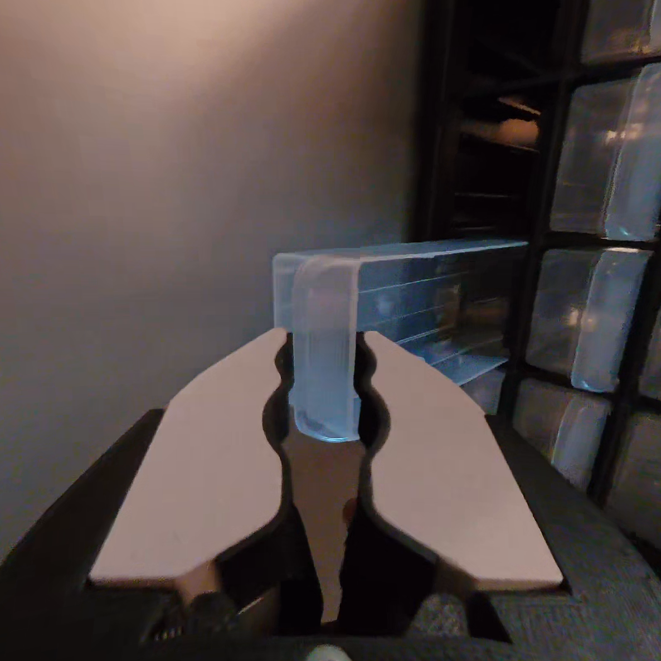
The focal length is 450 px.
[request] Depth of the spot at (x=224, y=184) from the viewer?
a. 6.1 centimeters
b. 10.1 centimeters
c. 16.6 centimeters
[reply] c.
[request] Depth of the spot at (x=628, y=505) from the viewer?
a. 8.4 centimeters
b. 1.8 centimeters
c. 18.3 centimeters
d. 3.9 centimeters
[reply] c.
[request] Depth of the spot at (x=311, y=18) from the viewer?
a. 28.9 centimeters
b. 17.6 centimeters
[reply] b.
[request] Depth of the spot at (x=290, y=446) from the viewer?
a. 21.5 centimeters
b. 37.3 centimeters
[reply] a.
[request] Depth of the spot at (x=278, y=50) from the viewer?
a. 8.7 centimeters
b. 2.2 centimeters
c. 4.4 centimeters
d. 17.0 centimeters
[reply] d.
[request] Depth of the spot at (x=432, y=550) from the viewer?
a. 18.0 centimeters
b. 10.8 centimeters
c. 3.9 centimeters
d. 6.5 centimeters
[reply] d.
